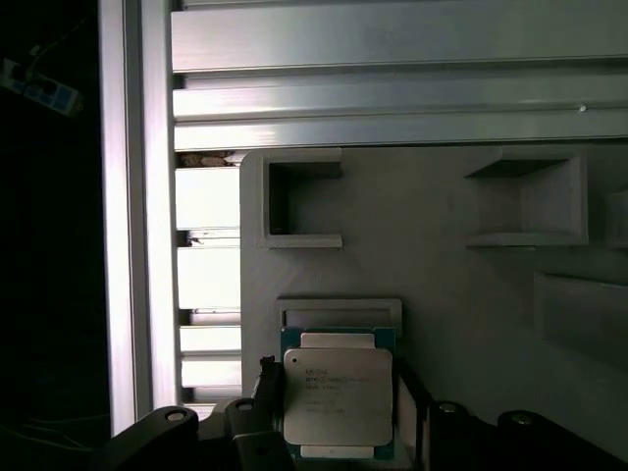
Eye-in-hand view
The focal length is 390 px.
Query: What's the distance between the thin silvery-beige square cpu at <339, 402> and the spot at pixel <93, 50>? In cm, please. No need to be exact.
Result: About 119 cm.
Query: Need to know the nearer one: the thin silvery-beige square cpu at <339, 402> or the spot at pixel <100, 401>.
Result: The thin silvery-beige square cpu at <339, 402> is nearer the lens.
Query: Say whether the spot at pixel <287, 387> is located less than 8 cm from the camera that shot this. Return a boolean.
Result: False
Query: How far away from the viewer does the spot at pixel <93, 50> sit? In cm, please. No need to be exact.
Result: 101 cm.
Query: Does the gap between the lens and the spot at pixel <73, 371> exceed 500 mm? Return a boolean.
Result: True
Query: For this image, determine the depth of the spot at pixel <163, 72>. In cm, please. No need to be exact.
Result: It's 20 cm away.
